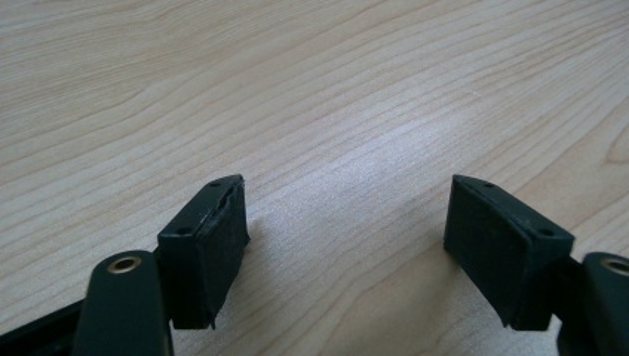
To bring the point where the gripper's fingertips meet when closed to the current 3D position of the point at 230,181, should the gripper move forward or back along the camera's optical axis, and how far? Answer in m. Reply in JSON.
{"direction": "back", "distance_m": 0.026}

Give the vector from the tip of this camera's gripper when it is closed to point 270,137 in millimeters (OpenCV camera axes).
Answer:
(-27, -24, 15)

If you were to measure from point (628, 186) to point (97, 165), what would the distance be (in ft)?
0.645

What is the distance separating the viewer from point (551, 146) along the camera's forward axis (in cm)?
12.4

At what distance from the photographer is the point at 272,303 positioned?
97 millimetres

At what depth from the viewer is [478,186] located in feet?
0.272

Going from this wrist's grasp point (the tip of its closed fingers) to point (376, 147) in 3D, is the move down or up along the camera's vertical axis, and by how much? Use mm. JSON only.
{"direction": "up", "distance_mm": 19}

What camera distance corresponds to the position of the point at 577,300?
60mm

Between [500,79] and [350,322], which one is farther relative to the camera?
[500,79]

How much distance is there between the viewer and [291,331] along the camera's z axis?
93mm

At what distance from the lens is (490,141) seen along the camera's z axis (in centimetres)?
12.6

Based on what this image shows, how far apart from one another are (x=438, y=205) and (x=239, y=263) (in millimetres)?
69

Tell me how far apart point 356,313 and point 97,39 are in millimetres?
176

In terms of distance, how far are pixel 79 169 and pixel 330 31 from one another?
12.6cm

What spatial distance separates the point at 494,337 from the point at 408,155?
65mm

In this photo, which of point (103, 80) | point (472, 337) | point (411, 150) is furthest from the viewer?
point (103, 80)

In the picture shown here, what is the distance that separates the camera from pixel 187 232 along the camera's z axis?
0.215 ft

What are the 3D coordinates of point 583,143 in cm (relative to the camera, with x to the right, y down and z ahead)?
(10.5, -1.4, 12.5)

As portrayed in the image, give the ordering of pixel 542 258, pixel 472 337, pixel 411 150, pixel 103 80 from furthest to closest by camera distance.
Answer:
pixel 103 80, pixel 411 150, pixel 472 337, pixel 542 258

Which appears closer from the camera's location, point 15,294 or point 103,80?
point 15,294

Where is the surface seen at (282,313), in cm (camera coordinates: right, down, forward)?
(-1.0, 4.0, 9.5)

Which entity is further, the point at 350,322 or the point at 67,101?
the point at 67,101

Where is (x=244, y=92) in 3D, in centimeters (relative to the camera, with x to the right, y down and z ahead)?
(-3.1, -3.7, 14.0)

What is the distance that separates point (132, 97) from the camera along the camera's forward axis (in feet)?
0.459

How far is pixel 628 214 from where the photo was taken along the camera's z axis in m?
0.110

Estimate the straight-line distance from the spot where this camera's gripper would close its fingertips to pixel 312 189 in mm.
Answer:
11
